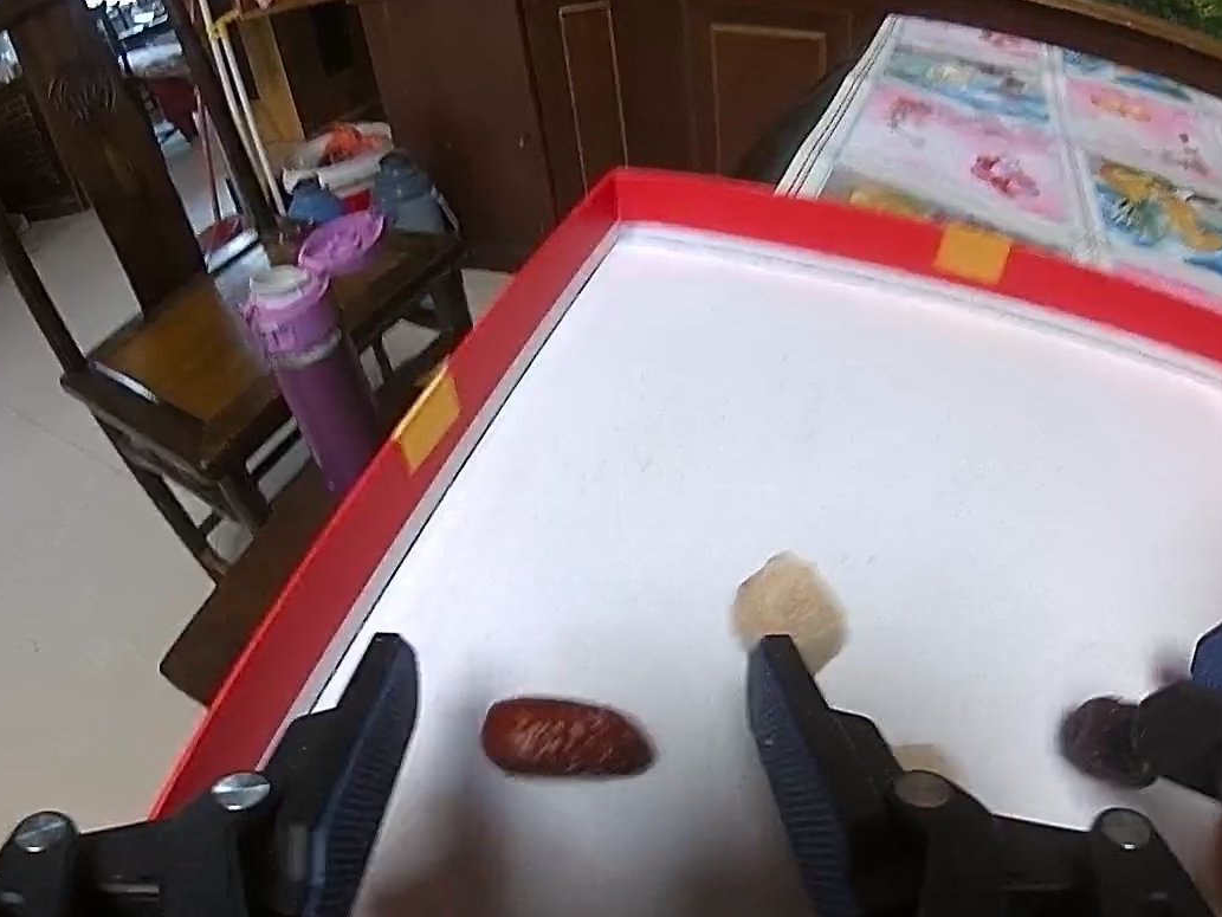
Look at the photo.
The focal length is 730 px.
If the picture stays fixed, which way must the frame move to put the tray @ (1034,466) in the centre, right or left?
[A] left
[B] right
B
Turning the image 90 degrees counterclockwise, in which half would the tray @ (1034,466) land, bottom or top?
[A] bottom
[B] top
B
